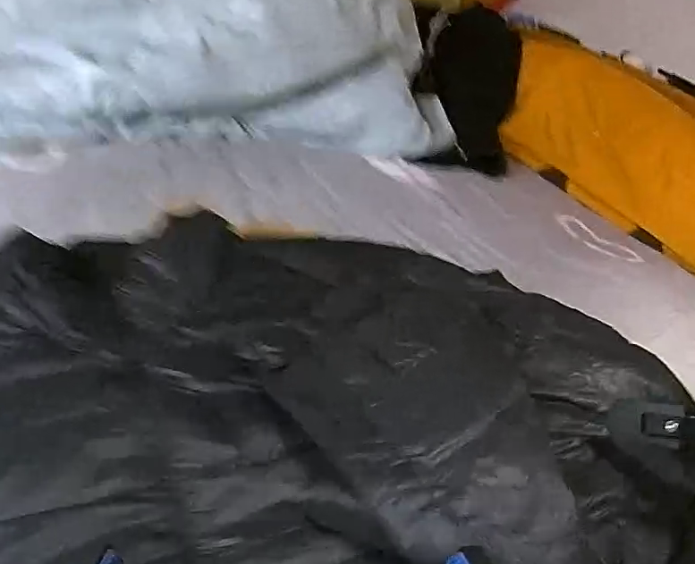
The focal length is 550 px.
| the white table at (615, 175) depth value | No white table in this image |
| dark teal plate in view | No |
